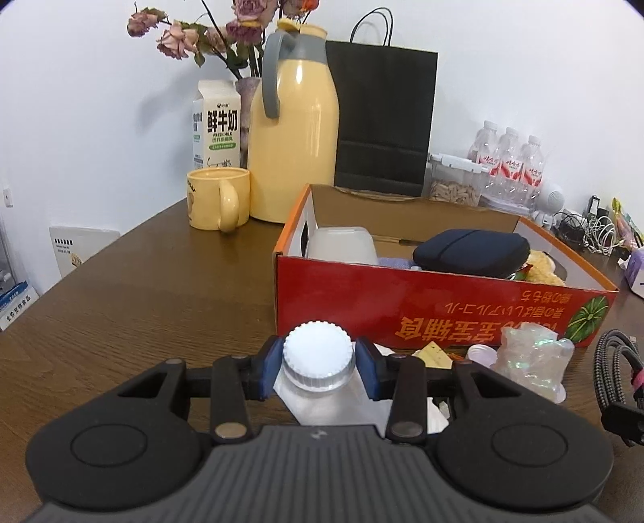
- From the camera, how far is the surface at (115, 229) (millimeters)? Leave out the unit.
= 769
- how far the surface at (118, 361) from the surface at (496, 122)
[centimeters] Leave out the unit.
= 77.7
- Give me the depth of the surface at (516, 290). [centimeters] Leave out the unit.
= 18.4
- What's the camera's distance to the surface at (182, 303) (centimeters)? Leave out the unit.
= 25.0
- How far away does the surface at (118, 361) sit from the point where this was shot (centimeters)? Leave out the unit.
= 17.6
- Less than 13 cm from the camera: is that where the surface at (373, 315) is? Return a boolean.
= False
